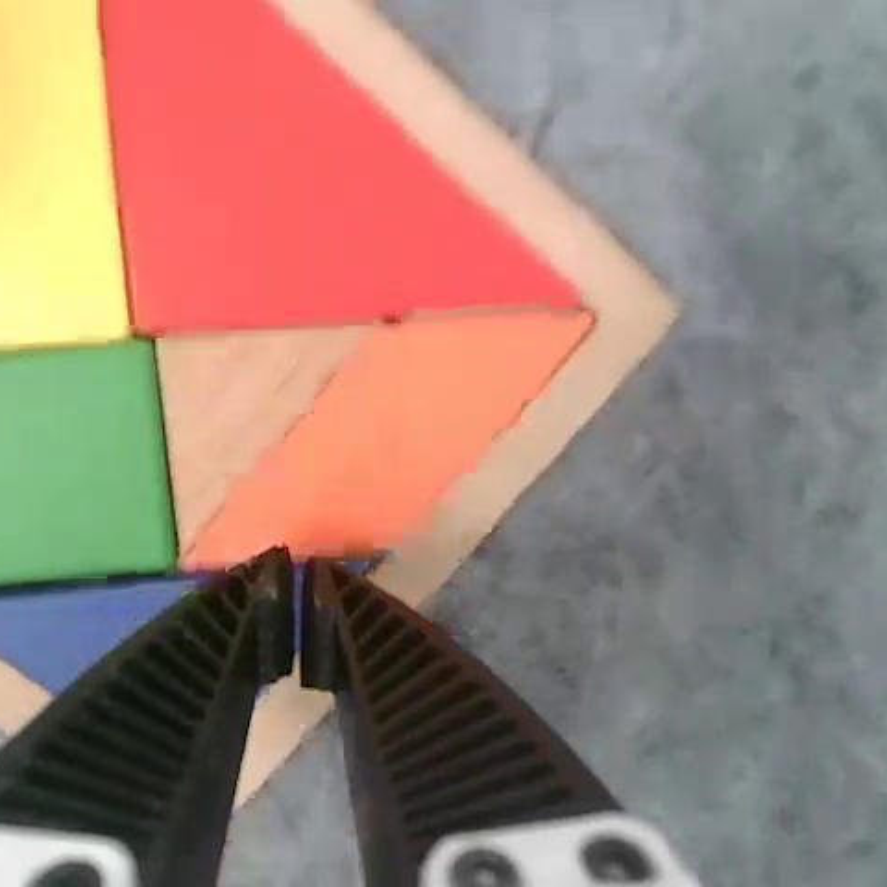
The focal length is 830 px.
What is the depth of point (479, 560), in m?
0.14
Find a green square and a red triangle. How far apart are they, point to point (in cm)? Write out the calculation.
Green square: pixel (41, 451), depth ≈ 12.3 cm
Red triangle: pixel (283, 204), depth ≈ 12.1 cm
Offset across the image ≈ 5.1 cm
Depth offset = 12.3 − 12.1 = 0.2 cm
Distance = √(offset across the image² + depth offset²) = √(5.1² + 0.2²) = 5.1 cm
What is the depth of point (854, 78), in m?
0.14
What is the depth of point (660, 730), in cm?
15.3
